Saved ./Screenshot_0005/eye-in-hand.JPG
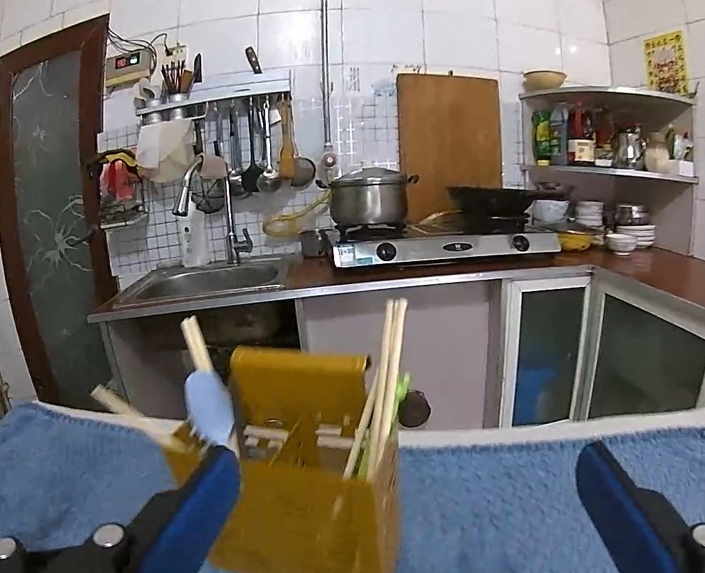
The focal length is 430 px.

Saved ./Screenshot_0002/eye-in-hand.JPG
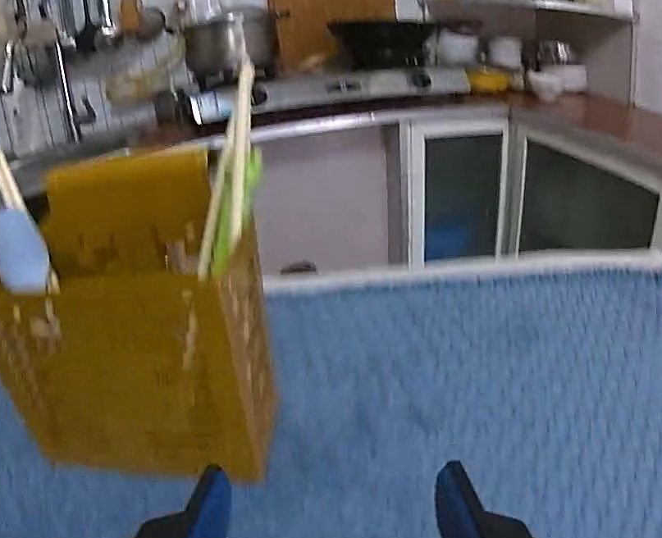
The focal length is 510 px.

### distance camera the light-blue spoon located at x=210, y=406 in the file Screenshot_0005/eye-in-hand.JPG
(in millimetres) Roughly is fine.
294

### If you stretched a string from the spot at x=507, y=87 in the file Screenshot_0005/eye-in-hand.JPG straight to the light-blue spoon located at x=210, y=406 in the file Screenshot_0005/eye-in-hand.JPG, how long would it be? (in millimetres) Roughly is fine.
1770

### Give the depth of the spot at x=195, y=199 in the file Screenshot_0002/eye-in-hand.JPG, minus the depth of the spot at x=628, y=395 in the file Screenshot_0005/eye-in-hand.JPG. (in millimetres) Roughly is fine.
-806

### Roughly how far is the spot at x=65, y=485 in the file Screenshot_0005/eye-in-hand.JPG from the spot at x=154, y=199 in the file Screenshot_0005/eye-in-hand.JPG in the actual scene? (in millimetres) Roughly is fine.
1374

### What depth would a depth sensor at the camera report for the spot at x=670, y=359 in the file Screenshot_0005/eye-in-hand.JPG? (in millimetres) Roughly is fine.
879

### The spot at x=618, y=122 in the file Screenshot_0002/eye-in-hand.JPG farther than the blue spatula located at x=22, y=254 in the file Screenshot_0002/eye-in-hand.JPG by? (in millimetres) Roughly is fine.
836

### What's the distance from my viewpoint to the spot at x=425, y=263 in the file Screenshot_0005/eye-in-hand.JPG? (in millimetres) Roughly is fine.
1212

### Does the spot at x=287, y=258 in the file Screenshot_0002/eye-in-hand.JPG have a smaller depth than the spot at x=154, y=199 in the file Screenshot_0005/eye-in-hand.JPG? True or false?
true

